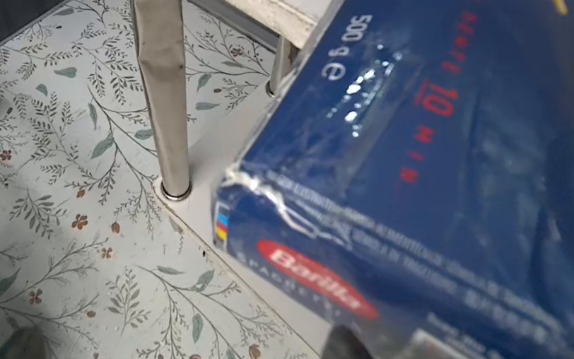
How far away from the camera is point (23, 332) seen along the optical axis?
0.088 meters

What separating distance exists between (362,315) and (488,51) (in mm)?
65

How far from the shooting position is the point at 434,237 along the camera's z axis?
9.9 cm

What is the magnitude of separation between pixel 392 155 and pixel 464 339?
3.2 centimetres

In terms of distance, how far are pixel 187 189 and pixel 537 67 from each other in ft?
1.175

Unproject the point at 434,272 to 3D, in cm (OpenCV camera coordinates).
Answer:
(2.5, 1.4, 9.6)

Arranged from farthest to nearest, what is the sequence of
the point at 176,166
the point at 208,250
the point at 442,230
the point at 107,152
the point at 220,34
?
the point at 220,34
the point at 107,152
the point at 208,250
the point at 176,166
the point at 442,230

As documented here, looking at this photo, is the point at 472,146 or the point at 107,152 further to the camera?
the point at 107,152

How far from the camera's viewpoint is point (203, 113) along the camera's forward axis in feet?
1.899

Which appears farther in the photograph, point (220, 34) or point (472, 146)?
point (220, 34)

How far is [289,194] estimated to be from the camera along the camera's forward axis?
97 mm

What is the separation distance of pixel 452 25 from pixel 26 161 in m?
0.513

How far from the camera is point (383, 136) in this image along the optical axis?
0.107 meters

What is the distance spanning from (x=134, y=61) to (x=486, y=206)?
1.891 ft

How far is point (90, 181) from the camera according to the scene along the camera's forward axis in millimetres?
510

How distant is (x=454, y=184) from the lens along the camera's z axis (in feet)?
0.343

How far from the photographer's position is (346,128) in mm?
106

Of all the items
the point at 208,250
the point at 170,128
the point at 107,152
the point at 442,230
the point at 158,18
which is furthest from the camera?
the point at 107,152

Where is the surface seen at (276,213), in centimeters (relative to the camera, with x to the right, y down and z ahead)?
(-0.3, 0.6, 9.7)

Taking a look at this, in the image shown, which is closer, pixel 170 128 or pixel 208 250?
pixel 170 128

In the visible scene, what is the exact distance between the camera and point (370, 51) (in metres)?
0.117

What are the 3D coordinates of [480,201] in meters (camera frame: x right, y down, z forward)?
(0.035, 0.003, 0.103)
